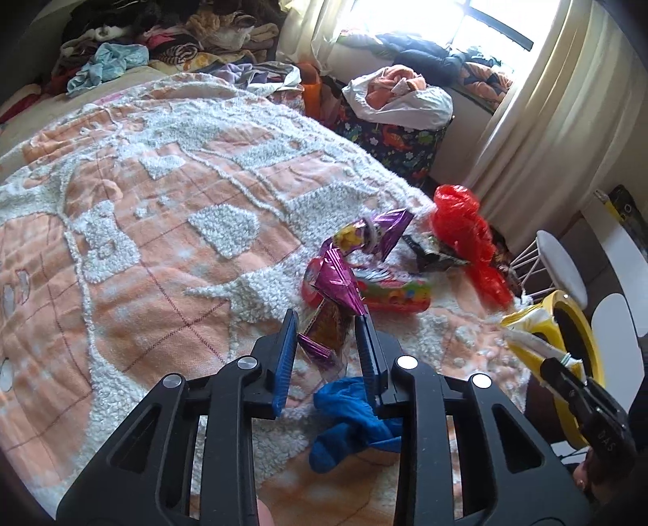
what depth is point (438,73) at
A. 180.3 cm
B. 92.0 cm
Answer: B
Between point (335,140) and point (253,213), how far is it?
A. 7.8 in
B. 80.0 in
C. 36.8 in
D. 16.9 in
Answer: A
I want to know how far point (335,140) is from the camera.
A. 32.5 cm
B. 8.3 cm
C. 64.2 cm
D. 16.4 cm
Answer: A
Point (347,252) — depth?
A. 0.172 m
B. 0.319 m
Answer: A
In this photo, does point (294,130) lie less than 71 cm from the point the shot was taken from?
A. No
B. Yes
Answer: B
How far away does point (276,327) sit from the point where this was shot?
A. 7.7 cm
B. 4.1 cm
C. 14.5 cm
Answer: C
